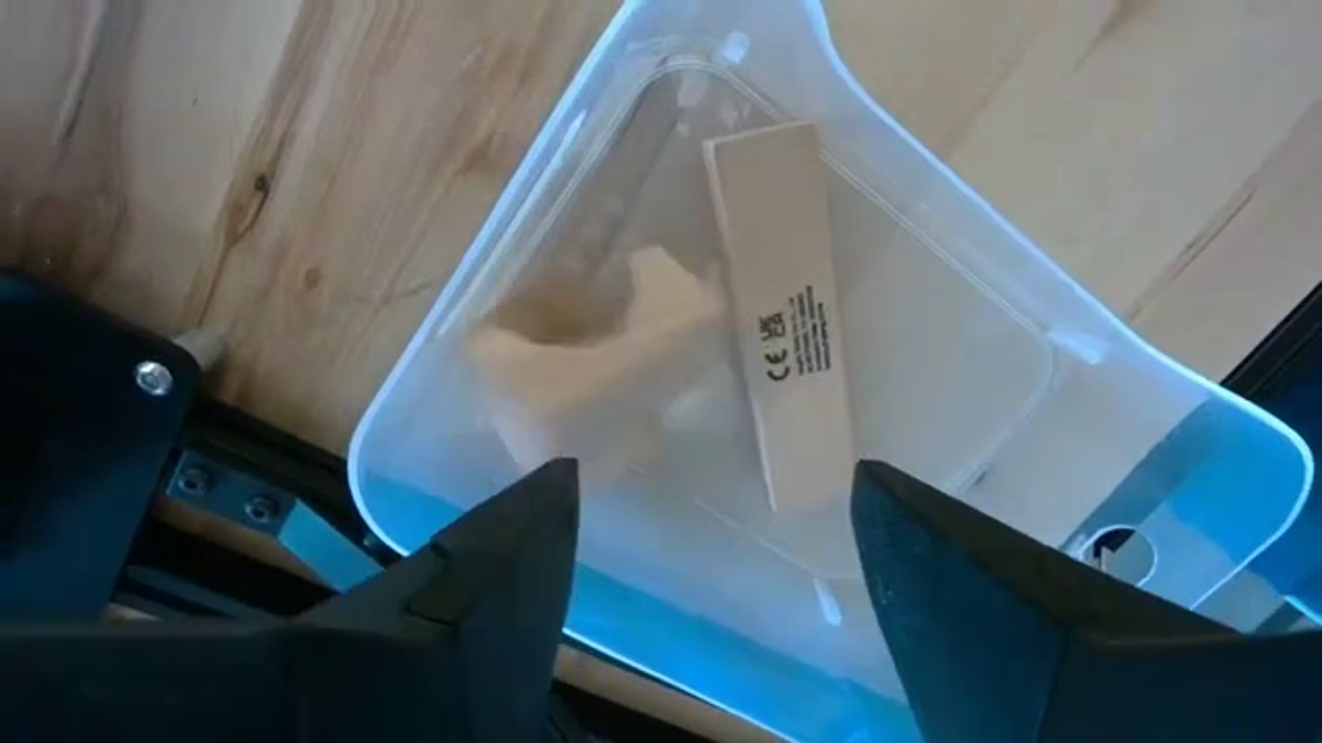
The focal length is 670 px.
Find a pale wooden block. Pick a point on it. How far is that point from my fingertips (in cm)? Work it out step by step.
Where the fingertips would meet: at (727, 494), depth ≈ 11.0 cm
Pale wooden block: at (765, 164), depth ≈ 18.5 cm
Ahead = object depth - fingertip depth = 18.5 - 11.0 = 7.5 cm
Right of the fingertips ≈ 1.8 cm
Down from the fingertips ≈ -7.8 cm
Distance = √(ahead² + right² + down²) = √(7.5² + 1.8² + (-7.8)²) = 11.0 cm
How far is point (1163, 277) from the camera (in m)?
0.222
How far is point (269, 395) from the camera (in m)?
0.216
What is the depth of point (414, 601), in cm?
6.2
